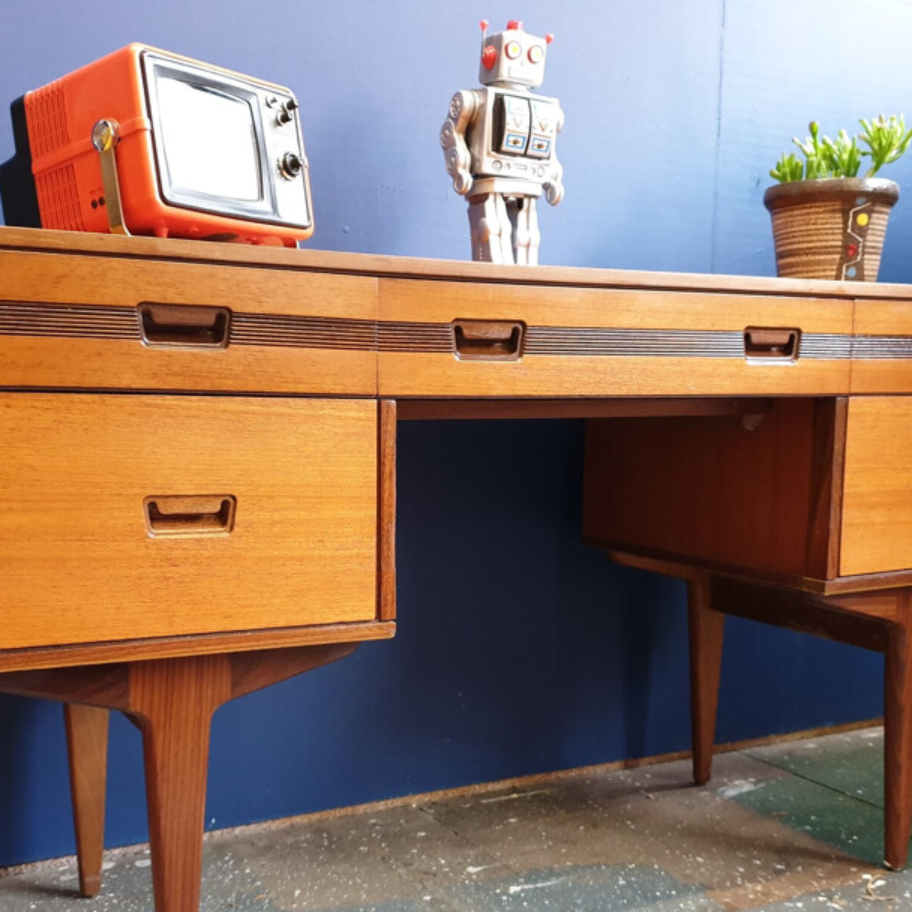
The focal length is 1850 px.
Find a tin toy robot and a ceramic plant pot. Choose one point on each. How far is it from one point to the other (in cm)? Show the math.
Tin toy robot: pixel (504, 147), depth ≈ 210.8 cm
Ceramic plant pot: pixel (830, 227), depth ≈ 228.1 cm
Offset in the image plane ≈ 41.0 cm
Depth offset = 228.1 - 210.8 = 17.3 cm
Distance = √(offset in the image plane² + depth offset²) = √(41.0² + 17.3²) = 44.5 cm
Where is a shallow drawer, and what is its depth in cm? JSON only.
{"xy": [605, 342], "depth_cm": 193.0}
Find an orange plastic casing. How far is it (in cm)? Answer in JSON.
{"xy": [137, 162], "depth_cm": 176.2}
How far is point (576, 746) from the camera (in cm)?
264.9
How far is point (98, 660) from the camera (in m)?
1.717
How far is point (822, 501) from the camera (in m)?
2.128
